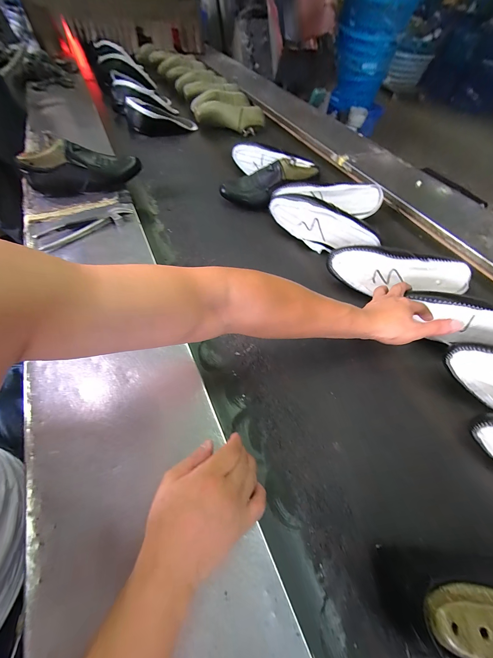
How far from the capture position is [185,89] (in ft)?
3.28

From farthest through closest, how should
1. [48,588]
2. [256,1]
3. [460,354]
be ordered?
[256,1]
[460,354]
[48,588]

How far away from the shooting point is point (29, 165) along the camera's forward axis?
21.82 inches

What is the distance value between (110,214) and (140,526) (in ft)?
1.90

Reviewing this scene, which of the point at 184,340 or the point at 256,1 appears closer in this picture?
the point at 184,340

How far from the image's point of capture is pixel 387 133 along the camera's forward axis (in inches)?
56.90

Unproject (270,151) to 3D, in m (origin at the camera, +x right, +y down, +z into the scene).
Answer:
(0.069, -0.511, 0.681)

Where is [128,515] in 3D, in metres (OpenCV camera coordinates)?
(-0.131, 0.207, 0.263)

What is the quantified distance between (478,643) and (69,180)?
0.99 meters

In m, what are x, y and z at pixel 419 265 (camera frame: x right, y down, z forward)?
(0.336, -0.122, 0.459)

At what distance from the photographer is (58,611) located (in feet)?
0.74

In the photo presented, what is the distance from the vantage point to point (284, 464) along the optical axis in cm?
33.2

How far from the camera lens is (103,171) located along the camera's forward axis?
60.0 cm

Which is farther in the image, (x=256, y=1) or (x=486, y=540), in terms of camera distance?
(x=256, y=1)

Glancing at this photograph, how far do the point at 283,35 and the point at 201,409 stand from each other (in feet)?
5.83

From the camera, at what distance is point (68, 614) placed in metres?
0.23

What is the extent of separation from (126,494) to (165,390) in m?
0.12

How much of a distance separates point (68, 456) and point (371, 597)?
0.39 m

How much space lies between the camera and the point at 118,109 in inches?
38.17

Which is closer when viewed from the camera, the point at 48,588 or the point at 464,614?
the point at 464,614

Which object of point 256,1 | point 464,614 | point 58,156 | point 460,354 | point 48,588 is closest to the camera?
point 464,614

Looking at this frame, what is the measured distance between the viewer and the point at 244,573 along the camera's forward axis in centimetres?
24.2

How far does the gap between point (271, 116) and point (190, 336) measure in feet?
3.39
